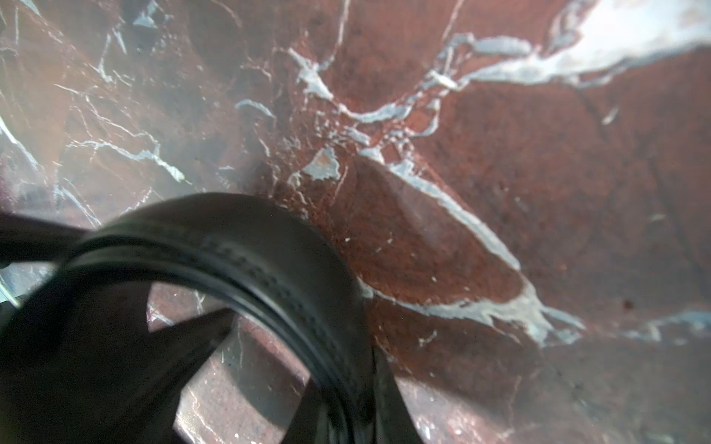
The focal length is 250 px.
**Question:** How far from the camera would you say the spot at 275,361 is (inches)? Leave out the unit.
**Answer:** 4.9

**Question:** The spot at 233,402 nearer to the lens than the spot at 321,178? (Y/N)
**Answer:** N.

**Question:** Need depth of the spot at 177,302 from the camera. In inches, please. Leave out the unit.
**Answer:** 5.8

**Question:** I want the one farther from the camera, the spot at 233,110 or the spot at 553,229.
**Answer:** spot at 233,110

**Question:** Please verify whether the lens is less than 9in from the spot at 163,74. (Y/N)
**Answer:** Y.

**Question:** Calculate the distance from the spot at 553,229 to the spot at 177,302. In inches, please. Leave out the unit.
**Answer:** 7.1

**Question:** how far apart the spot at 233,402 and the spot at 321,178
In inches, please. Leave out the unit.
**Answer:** 5.9

